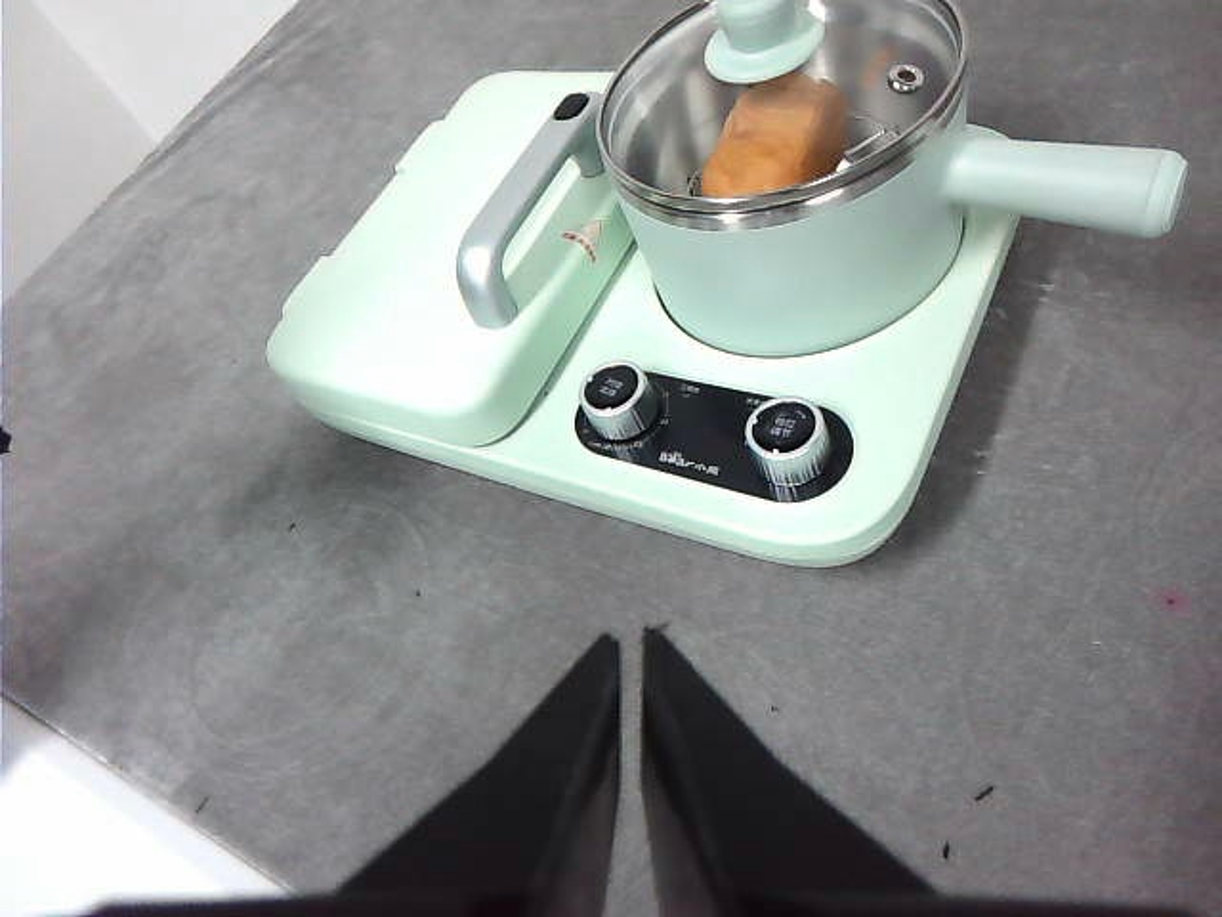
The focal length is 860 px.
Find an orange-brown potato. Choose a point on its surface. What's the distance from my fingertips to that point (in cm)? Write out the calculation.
Where the fingertips would meet: pixel (633, 662), depth ≈ 12.3 cm
Orange-brown potato: pixel (787, 125), depth ≈ 36.1 cm
Forward = object depth − fingertip depth = 36.1 − 12.3 = 23.8 cm
Right of the fingertips ≈ 6.6 cm
Down from the fingertips ≈ -16.8 cm
Distance = √(forward² + right² + down²) = √(23.8² + 6.6² + (-16.8)²) = 29.9 cm
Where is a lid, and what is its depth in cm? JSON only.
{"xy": [892, 56], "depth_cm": 35.6}
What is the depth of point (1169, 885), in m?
0.291
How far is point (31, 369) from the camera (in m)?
0.717
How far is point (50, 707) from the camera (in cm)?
49.9
